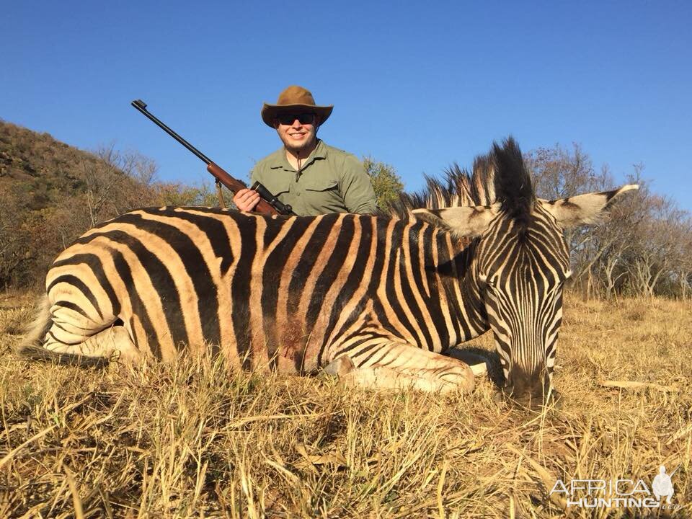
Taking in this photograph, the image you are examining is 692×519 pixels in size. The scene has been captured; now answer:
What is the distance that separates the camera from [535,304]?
2230 millimetres

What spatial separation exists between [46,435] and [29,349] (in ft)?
4.96

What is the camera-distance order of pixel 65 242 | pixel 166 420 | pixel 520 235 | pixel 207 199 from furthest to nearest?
1. pixel 207 199
2. pixel 65 242
3. pixel 520 235
4. pixel 166 420

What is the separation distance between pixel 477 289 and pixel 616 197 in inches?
37.3

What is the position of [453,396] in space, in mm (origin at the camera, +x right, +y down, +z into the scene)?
(567, 723, 2387)

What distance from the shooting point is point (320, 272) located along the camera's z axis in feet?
9.42

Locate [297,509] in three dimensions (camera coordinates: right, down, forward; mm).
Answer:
(-132, 680, 1230)

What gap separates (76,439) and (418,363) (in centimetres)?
169

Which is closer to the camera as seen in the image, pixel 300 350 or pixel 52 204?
pixel 300 350

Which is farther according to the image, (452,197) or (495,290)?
(452,197)

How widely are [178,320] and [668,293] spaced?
870 inches

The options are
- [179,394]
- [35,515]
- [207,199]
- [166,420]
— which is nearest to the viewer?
[35,515]

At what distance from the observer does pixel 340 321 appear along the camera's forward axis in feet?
9.12

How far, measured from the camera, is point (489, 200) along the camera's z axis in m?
3.18

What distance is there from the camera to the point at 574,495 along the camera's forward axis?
137 cm

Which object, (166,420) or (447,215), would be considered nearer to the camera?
(166,420)

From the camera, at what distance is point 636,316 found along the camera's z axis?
25.0 feet

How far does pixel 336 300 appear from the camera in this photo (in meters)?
2.81

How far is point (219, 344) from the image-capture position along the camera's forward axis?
2.67 m

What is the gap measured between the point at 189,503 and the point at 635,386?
2.78 metres

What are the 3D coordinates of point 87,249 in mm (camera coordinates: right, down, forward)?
(-1611, -65, 2826)

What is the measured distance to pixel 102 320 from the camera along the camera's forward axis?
2.69 meters

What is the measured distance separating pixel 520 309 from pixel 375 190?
791 inches
